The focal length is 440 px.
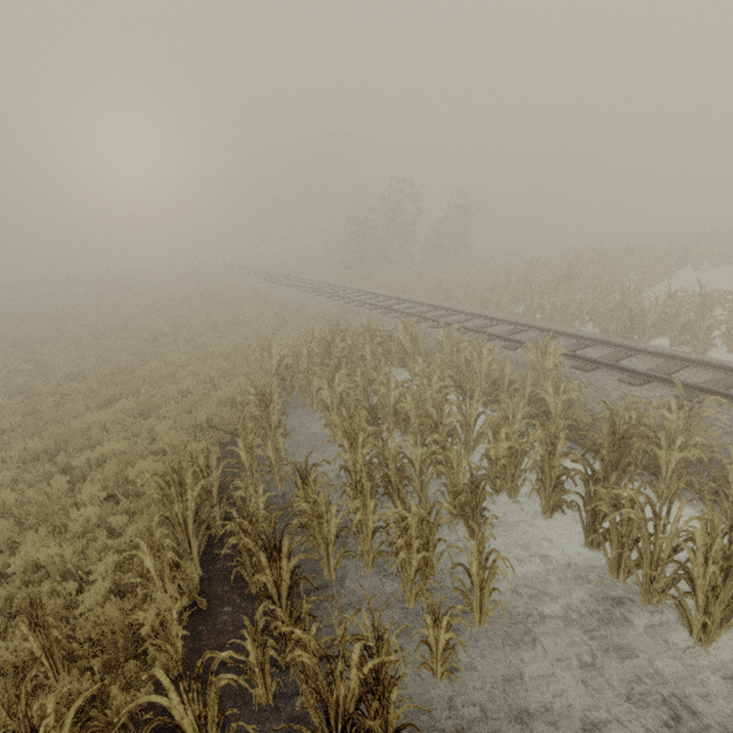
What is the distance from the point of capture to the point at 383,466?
8.26 meters

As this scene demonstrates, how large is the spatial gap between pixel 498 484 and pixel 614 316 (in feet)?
31.4

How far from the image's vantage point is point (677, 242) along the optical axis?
2727 cm

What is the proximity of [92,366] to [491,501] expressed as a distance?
15.7 meters

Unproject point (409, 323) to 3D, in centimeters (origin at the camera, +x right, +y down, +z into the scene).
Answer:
(133, -138, 1392)

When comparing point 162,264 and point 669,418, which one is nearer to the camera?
point 669,418

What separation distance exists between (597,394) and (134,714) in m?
10.2

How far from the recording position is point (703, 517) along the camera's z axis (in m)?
5.41

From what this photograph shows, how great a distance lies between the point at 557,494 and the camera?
7407 millimetres

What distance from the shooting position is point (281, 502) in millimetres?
8430

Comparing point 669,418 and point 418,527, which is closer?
point 418,527

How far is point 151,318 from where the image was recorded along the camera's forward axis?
2442cm

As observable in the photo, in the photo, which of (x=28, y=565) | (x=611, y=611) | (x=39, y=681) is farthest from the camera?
(x=28, y=565)

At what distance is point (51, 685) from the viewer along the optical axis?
5.01 meters

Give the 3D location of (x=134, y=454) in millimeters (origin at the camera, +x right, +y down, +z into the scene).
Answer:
(-5258, 1965, 9824)

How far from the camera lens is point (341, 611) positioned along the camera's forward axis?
6098 mm

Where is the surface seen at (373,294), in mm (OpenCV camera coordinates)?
(347, -3946, 23812)

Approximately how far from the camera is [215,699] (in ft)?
12.9

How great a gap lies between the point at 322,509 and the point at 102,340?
19.5 metres

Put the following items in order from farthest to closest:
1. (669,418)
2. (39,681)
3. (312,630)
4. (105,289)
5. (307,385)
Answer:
1. (105,289)
2. (307,385)
3. (669,418)
4. (39,681)
5. (312,630)

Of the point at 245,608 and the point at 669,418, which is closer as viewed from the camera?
the point at 245,608
